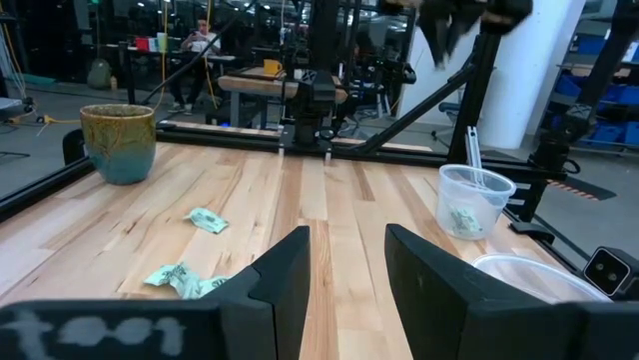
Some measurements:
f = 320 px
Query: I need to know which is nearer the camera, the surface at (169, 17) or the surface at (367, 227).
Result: the surface at (367, 227)
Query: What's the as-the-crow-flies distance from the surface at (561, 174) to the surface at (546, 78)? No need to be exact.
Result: 3.6 m
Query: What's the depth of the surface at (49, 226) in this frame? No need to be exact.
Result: 0.4 m
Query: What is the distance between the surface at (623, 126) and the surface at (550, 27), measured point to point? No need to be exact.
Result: 1.8 m
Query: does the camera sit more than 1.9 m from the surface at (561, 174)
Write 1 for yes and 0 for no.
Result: 0
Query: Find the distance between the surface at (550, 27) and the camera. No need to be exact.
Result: 3.2 m
